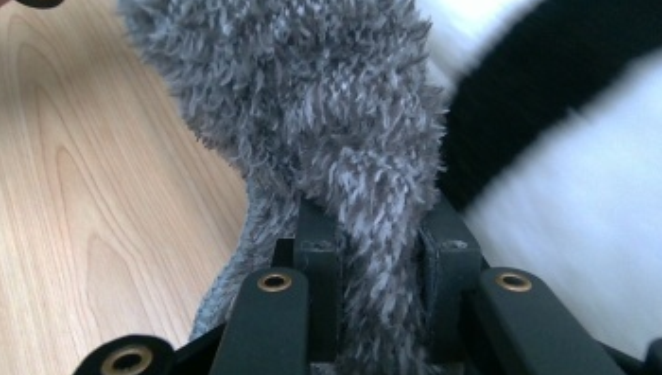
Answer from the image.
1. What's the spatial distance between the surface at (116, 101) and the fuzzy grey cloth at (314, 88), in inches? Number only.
7.3
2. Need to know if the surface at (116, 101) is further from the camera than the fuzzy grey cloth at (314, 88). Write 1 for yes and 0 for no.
1
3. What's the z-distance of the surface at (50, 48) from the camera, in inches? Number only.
9.9
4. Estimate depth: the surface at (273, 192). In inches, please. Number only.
3.9
